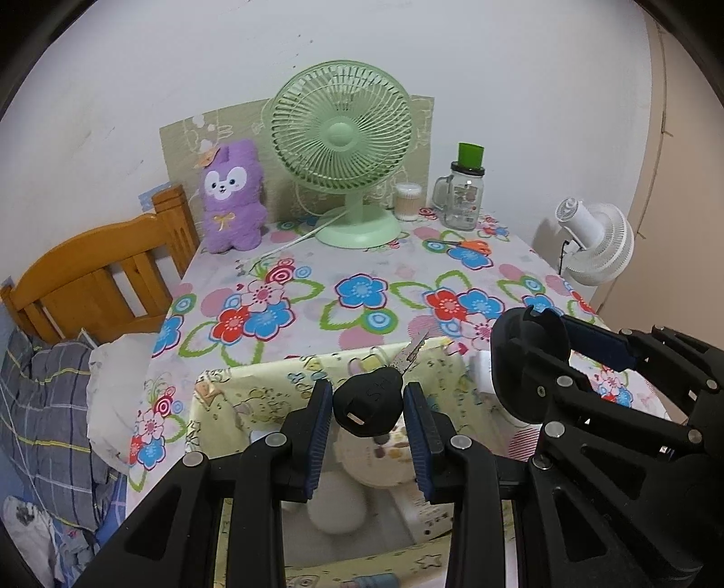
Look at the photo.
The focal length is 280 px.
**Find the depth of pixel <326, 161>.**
The camera is 13.7in from pixel <326, 161>.

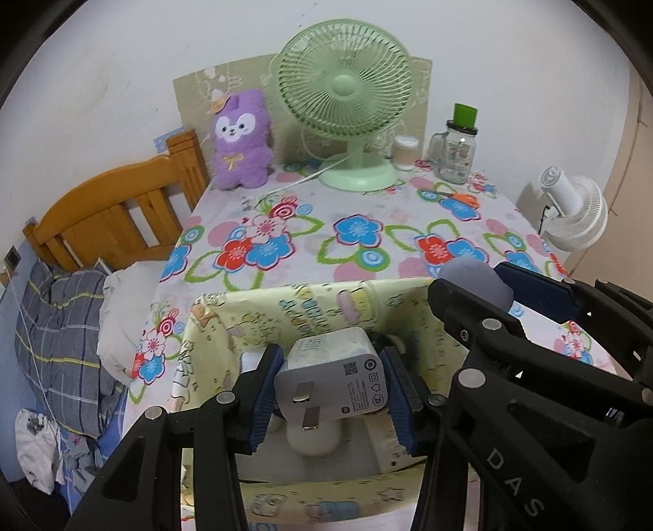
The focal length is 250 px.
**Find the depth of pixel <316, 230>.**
The camera is 15.1in from pixel <316, 230>.

